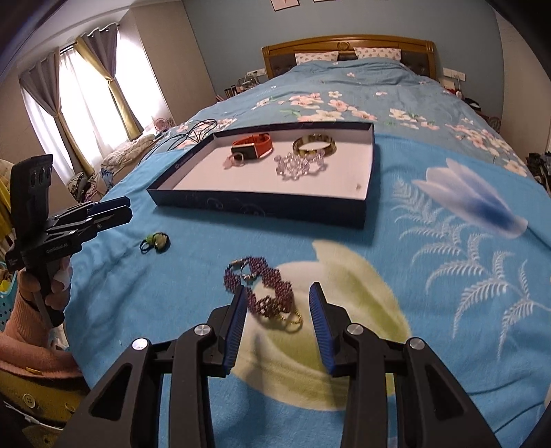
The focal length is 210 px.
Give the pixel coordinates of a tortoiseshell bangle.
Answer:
[314,145]

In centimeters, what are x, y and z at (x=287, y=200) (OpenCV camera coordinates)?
(0.9, -3.3, 18.0)

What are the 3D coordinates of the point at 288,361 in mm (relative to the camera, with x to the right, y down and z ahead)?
(7, 77, 116)

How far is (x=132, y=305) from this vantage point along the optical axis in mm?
174

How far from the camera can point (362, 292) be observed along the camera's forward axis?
13.4 centimetres

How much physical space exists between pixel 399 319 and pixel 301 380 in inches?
2.86

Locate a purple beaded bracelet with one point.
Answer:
(265, 293)

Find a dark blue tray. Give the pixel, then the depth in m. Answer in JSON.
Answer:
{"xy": [262, 207], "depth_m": 0.200}

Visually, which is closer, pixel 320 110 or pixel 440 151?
pixel 440 151

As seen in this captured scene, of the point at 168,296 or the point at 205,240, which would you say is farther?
the point at 205,240

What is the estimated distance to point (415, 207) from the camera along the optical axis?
0.17 m

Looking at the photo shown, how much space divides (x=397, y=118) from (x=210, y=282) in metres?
0.78

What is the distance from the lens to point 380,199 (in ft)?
0.62

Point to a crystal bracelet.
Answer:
[300,165]

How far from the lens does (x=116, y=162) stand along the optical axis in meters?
1.61

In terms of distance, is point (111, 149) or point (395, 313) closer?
point (395, 313)

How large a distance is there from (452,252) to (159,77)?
282.2cm

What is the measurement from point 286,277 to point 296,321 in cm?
3.6

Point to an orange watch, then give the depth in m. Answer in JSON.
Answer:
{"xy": [253, 145], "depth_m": 0.282}

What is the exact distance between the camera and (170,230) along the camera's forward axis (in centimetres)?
23.7

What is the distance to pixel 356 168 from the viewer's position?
231 millimetres

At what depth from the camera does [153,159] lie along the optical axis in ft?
1.60
